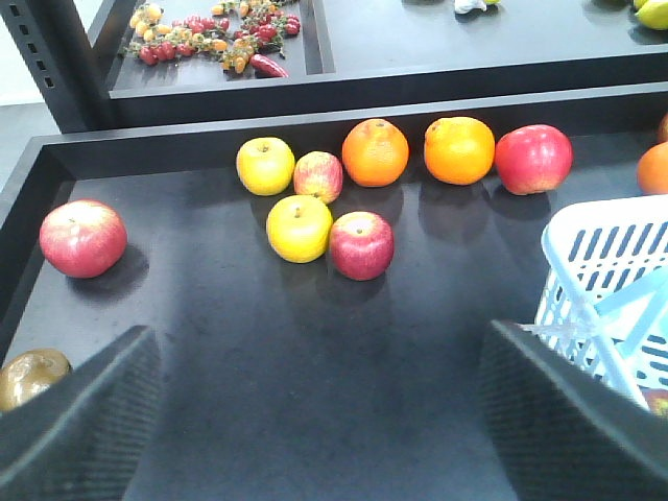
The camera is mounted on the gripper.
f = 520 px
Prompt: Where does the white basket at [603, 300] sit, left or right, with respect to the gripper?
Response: right

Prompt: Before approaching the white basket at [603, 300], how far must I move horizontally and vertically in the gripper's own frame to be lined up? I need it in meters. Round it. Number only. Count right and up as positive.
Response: (0.21, -0.12)

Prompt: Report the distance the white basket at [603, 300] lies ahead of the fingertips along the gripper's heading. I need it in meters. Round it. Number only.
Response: 0.24

